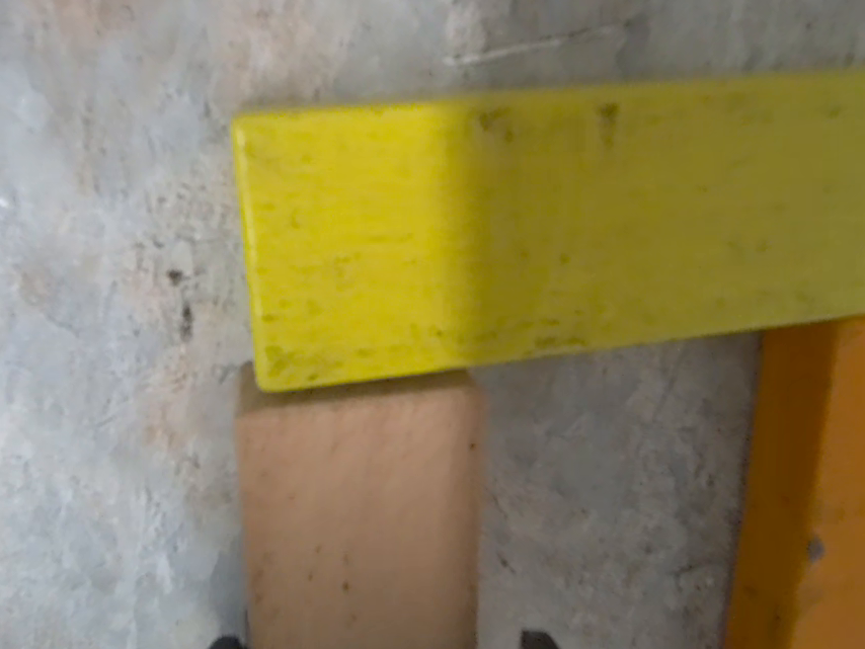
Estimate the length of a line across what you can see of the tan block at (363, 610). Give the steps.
Actual size ≈ 2.8 cm
Endpoints: (248, 607), (476, 613)
Size in pixels = √((476 − 248)² + (613 − 607)²) = 228 px
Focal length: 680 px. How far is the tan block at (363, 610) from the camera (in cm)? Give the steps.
Depth = focal length × actual size ÷ size in pixels = 680 × 2.8 ÷ 228 = 8.4 cm
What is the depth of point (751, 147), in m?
0.082
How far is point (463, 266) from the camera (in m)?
0.079
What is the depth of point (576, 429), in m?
0.108
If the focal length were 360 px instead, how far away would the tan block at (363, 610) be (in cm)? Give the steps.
Depth = focal length × actual size ÷ size in pixels = 360 × 2.8 ÷ 228 = 4.4 cm
